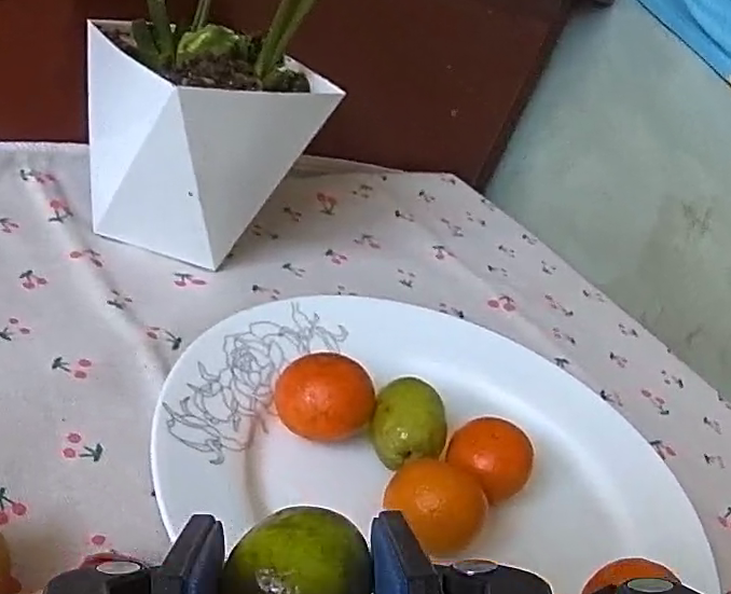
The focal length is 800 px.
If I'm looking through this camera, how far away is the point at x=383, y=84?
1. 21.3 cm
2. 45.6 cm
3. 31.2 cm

2. 45.6 cm

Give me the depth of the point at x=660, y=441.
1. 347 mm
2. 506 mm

1. 347 mm

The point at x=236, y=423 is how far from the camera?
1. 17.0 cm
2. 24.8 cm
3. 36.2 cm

2. 24.8 cm

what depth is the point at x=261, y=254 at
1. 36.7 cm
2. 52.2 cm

1. 36.7 cm

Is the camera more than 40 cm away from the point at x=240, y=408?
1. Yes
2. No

2. No

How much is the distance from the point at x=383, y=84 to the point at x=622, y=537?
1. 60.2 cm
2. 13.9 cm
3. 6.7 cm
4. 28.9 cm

4. 28.9 cm

